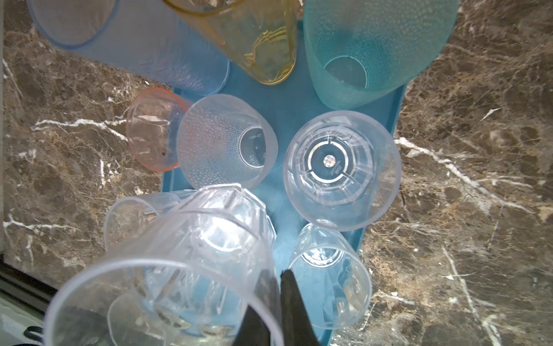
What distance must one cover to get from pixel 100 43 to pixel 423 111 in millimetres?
282

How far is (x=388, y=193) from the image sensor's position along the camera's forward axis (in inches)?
5.49

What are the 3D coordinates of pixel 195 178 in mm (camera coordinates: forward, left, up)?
(162, 68, -5)

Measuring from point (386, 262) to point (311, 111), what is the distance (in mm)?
194

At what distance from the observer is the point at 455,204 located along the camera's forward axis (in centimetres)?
21.4

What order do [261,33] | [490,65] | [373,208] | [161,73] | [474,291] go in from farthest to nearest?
[474,291] → [490,65] → [161,73] → [373,208] → [261,33]

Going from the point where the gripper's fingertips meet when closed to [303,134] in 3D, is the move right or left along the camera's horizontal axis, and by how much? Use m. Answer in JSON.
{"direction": "right", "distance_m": 0.022}

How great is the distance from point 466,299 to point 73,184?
22.89 inches

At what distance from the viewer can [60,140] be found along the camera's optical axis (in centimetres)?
32.1

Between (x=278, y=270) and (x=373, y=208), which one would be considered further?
(x=278, y=270)

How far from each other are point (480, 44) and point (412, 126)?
9.2cm

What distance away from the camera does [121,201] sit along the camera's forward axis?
0.621ft

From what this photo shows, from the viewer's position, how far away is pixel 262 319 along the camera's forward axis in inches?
2.55

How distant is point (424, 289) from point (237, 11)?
314mm

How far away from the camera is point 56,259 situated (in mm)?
356

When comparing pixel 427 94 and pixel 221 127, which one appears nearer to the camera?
pixel 221 127

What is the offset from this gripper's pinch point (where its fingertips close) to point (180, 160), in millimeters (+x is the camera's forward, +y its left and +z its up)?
(62, 76, 58)

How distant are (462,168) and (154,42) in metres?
0.310

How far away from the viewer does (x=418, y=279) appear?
0.755 feet

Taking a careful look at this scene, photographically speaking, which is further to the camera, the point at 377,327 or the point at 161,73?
the point at 377,327

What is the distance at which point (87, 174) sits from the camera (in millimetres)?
317

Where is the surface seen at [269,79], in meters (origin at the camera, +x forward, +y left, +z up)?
(0.217, 0.007, 0.096)

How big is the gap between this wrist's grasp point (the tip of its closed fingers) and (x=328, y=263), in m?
0.174

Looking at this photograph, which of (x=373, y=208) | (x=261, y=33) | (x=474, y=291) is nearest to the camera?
(x=261, y=33)

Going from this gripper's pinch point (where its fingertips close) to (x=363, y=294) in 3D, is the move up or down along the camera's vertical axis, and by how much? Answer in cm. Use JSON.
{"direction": "down", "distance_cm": 5.1}

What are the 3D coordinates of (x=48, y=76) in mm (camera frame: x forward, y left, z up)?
(310, 365, 143)

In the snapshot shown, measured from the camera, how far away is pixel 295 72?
22.6 cm
